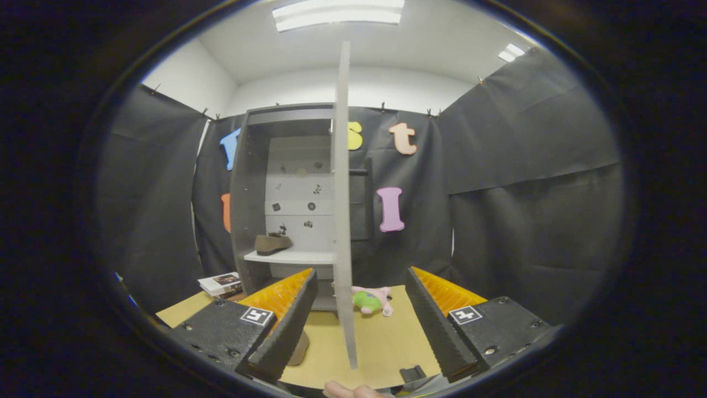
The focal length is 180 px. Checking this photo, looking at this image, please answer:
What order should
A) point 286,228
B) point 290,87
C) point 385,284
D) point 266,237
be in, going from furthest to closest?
1. point 290,87
2. point 385,284
3. point 286,228
4. point 266,237

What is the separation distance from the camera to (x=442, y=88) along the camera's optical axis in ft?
4.504

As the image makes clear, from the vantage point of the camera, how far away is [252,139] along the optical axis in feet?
1.960

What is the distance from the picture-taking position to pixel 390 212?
1.125 m

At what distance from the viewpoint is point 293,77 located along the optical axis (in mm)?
1409

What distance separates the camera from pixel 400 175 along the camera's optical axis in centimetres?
114.0

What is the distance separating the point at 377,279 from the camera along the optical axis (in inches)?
43.07

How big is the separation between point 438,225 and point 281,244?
3.196ft

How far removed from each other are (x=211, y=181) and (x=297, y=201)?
2.519 ft

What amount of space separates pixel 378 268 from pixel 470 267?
633mm

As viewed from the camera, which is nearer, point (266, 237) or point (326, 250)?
point (266, 237)

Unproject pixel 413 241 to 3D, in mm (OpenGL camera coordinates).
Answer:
(368, -313, -1120)

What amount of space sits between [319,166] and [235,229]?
51.1 centimetres

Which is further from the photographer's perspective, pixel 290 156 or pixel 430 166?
pixel 430 166

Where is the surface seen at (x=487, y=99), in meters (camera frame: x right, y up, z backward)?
(0.741, 0.667, -0.635)

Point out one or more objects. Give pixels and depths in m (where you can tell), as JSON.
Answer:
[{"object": "person", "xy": [353, 391]}, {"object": "small soft toy", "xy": [371, 300], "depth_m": 0.689}]

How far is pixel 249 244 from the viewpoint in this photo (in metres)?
0.575

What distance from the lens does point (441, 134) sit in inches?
45.49
